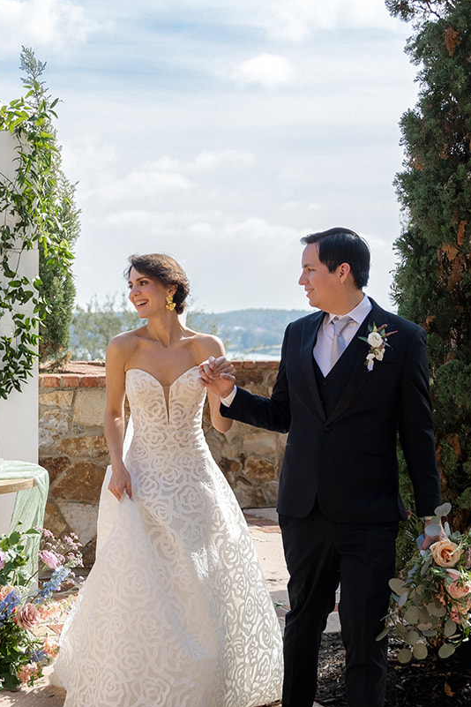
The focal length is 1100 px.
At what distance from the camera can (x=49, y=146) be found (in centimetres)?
631

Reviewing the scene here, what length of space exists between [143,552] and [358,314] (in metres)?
1.28

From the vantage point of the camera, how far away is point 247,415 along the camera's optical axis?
4.40 metres

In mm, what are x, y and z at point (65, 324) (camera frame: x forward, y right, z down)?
(8599, -1337, -229)

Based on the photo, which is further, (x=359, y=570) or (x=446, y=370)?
(x=446, y=370)

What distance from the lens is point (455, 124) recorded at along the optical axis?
5154 millimetres

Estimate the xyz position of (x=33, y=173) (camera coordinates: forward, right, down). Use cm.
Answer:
(630, -117, -104)

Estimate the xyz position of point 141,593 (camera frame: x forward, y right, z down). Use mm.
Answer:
(4323, -370, 942)

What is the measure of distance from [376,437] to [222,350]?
103 cm

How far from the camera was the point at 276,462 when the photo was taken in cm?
936

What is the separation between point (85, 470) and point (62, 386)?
1.95 feet

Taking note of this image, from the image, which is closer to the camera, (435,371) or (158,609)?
(158,609)

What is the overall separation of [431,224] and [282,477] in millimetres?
1507

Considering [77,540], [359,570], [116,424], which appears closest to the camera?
[359,570]

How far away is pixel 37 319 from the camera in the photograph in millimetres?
6426

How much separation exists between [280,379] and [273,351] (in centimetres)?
311

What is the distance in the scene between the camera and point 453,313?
5.17 m

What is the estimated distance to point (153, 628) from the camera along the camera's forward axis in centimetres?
428

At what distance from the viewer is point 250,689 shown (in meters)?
4.61

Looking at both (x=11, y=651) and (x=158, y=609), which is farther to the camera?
(x=11, y=651)

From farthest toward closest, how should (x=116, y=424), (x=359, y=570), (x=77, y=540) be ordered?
(x=77, y=540), (x=116, y=424), (x=359, y=570)

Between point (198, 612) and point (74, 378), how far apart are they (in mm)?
3317

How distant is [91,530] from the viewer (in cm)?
745
